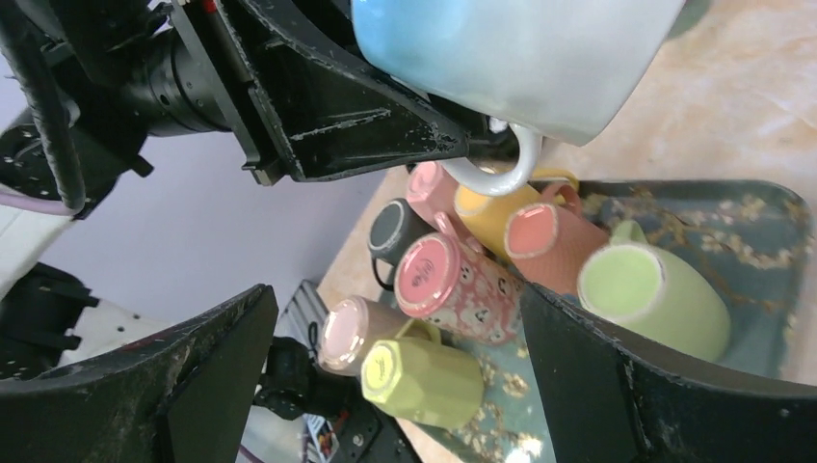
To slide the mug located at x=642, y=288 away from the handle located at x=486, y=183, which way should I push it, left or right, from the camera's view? right
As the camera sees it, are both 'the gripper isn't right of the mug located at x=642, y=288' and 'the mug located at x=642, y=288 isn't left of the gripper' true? yes
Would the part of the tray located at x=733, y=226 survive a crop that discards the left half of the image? yes
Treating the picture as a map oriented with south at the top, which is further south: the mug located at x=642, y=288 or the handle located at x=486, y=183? the handle
